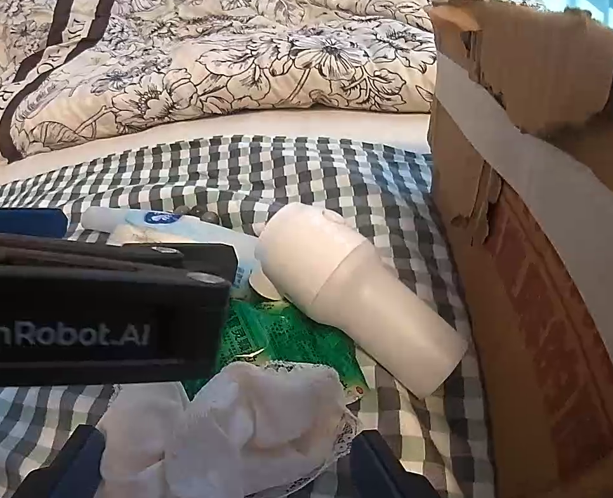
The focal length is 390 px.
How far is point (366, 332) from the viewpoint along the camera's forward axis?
15.1cm

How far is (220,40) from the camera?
445 millimetres

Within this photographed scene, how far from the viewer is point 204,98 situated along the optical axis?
41.8cm

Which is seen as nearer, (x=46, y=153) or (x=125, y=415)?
(x=125, y=415)

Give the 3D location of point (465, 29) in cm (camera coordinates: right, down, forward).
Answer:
(6.4, -8.6, 12.5)

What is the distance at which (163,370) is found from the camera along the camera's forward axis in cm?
7.2

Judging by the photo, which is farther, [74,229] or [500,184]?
[74,229]

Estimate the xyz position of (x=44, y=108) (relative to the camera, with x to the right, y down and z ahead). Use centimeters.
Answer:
(-33.2, -20.9, 41.8)

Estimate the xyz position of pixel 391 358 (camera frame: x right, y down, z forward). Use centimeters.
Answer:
(3.4, 4.2, 14.8)

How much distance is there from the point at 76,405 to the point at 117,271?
0.397 ft

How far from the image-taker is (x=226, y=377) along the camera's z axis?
11.4 cm

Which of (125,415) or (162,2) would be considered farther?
(162,2)

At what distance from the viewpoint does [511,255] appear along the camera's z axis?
130 millimetres

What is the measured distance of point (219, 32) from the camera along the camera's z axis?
22.47 inches

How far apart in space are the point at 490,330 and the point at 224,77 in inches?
14.84

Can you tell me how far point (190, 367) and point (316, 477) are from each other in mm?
78

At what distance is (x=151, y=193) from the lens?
0.270 meters

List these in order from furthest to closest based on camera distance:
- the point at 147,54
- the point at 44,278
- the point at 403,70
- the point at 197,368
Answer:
the point at 147,54 → the point at 403,70 → the point at 197,368 → the point at 44,278

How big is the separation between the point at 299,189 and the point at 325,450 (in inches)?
7.38

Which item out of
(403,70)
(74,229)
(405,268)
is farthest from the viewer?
(403,70)

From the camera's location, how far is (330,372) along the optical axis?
127mm

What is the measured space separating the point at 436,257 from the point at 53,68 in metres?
0.676

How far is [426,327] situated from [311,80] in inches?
13.44
